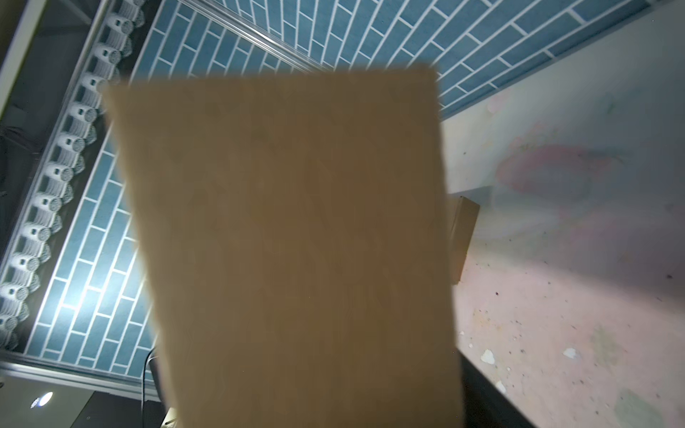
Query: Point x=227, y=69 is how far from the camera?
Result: 720 mm
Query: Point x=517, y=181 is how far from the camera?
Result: 398 mm
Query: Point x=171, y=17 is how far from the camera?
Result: 678 mm
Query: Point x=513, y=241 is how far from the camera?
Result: 365 mm
